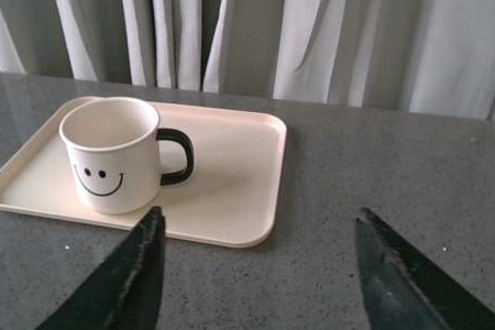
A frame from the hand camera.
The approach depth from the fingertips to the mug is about 321 millimeters.
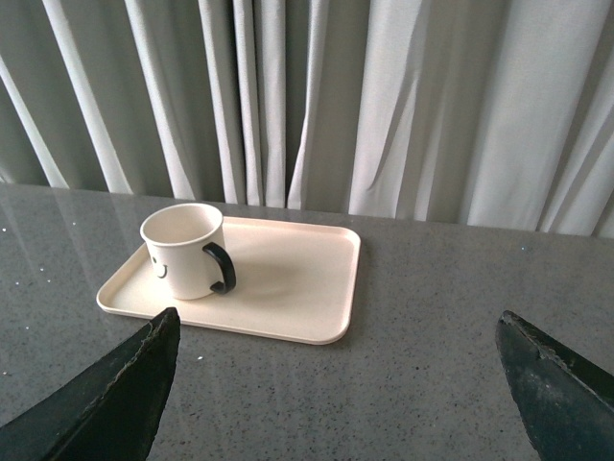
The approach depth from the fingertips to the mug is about 348 millimeters.
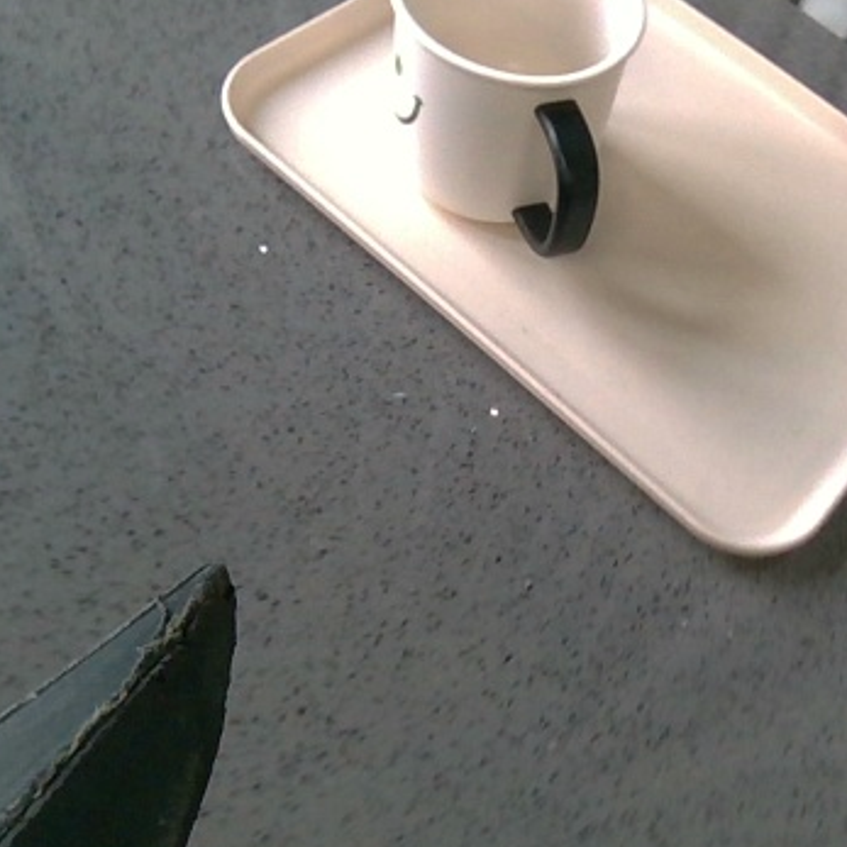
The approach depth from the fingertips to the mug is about 295 millimeters.
